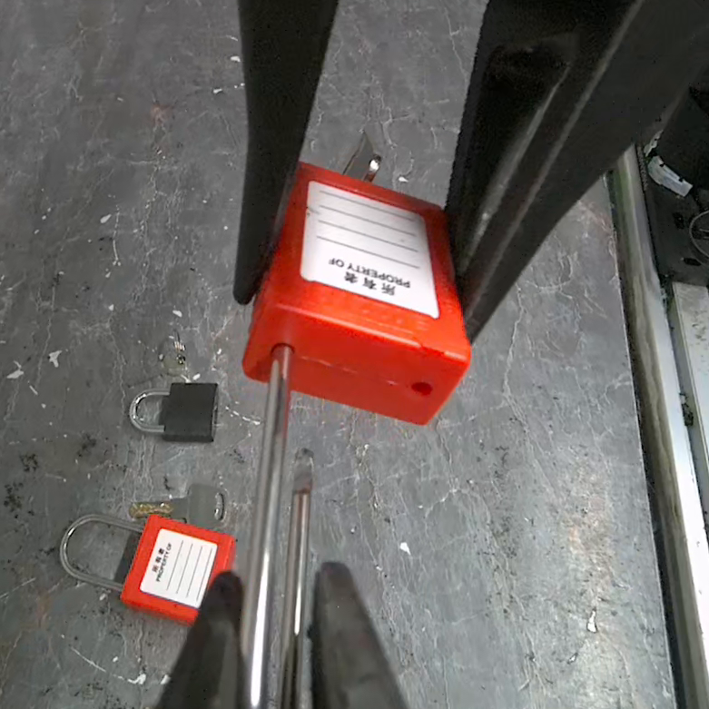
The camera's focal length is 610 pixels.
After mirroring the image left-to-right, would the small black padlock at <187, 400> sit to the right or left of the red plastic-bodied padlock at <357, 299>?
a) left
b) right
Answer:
b) right
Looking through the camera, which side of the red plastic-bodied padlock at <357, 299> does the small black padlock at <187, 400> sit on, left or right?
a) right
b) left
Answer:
b) left
